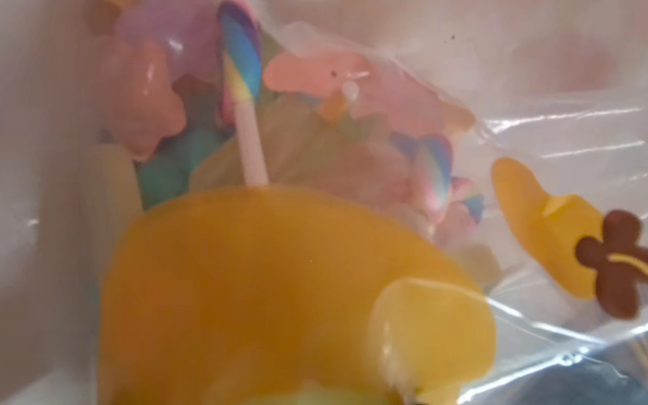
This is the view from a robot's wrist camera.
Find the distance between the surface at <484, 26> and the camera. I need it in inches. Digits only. 7.3
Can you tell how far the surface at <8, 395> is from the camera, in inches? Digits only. 3.9
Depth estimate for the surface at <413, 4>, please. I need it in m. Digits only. 0.155
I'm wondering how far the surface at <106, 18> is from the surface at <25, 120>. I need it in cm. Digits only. 2.4
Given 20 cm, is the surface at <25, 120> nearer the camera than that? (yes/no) yes
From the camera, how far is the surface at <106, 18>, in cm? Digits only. 9.1
